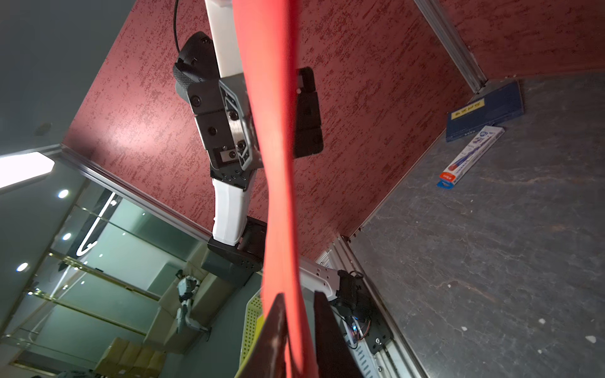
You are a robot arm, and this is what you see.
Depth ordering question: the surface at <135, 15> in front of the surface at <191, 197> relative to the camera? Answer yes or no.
Yes.
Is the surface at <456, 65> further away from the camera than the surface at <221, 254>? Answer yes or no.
Yes.
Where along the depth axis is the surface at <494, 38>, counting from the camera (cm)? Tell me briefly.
Around 61.4 centimetres.
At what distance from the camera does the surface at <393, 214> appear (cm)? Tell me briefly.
I'd estimate 72.1 centimetres.
